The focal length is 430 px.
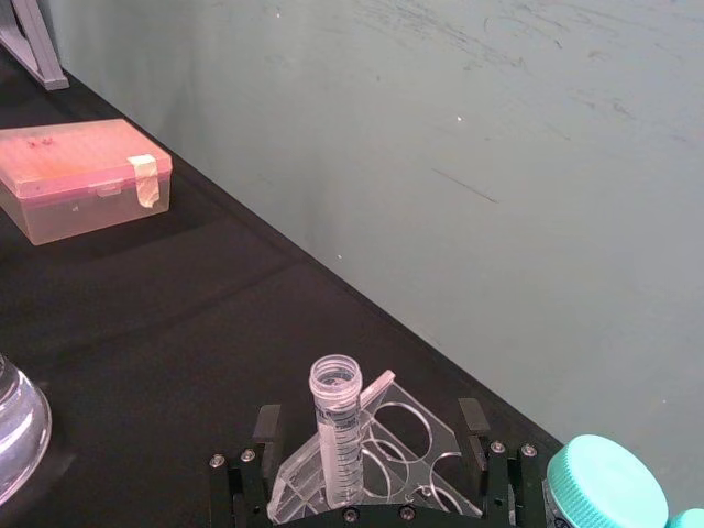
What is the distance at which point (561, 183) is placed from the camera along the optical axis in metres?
0.573

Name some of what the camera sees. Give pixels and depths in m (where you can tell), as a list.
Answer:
- rack [425, 422]
- tube [336, 422]: 0.153 m

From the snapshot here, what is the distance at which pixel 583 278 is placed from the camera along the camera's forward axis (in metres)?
0.603

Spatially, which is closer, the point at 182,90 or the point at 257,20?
the point at 257,20

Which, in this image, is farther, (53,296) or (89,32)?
(89,32)

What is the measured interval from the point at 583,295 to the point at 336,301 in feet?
1.388

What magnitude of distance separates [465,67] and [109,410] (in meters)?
0.579

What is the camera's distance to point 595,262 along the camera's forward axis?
584 mm

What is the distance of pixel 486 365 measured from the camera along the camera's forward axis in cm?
76.7

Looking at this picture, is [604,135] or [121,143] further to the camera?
[604,135]

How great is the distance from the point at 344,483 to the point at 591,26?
0.555 meters

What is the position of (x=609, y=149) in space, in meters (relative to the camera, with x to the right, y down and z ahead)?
(0.316, -0.141, 0.523)

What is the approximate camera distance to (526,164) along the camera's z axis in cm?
59.2

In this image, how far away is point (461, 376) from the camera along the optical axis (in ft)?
1.119

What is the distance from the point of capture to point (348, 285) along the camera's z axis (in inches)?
15.21

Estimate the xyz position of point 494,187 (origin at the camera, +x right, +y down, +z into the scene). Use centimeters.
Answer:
(21.1, -11.3, 63.3)

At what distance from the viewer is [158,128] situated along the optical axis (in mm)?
1128

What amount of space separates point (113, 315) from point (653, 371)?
0.661 meters
